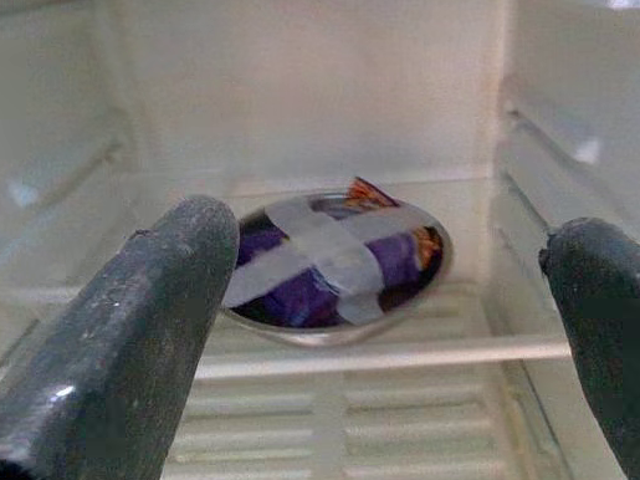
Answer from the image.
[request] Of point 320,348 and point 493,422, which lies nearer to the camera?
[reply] point 320,348
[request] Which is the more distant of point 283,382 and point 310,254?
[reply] point 283,382
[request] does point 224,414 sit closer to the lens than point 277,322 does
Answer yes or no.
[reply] No
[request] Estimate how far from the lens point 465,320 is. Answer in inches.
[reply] 18.6
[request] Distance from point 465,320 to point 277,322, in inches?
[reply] 10.0
